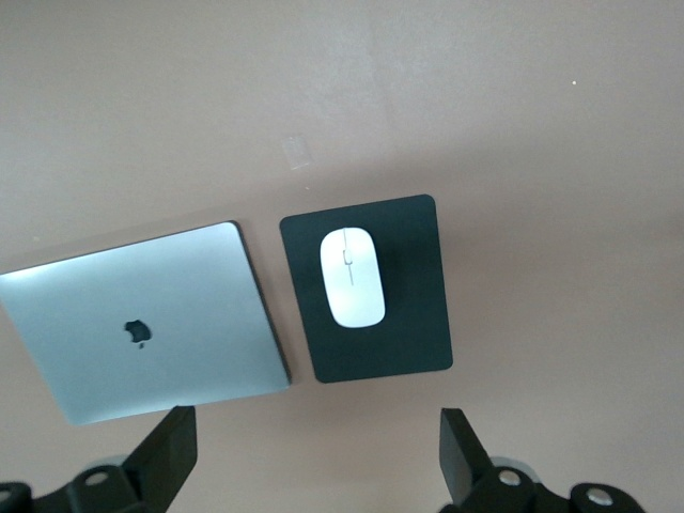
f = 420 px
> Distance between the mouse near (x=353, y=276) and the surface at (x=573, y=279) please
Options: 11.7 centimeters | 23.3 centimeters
23.3 centimeters
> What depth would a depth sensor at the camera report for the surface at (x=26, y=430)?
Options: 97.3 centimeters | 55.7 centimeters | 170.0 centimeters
55.7 centimeters
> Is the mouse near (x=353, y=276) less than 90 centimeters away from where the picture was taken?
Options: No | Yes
Yes
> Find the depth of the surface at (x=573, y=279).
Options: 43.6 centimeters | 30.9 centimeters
43.6 centimeters
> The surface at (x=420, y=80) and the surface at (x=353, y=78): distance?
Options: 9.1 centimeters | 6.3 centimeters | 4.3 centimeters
6.3 centimeters
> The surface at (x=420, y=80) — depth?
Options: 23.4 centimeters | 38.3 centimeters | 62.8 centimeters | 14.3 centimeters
38.3 centimeters
